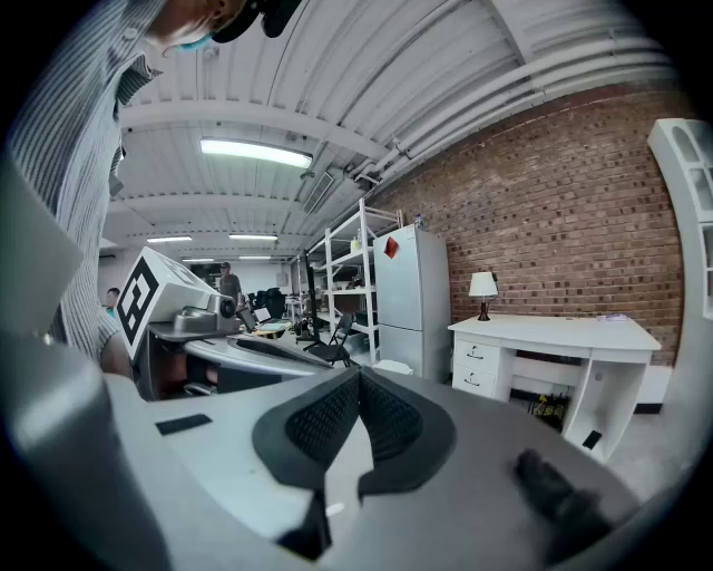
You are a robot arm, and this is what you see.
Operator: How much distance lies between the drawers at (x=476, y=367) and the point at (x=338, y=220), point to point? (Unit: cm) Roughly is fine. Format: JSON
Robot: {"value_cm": 364}
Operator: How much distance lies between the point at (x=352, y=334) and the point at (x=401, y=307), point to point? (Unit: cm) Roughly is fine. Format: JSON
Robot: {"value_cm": 100}
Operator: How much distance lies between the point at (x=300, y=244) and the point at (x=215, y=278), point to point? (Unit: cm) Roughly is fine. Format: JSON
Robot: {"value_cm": 291}
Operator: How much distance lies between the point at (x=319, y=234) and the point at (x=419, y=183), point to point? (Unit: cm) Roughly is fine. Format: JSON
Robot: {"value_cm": 345}
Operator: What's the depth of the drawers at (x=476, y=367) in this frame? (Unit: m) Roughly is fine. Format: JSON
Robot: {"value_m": 0.92}
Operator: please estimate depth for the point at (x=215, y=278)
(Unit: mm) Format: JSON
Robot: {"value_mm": 4322}
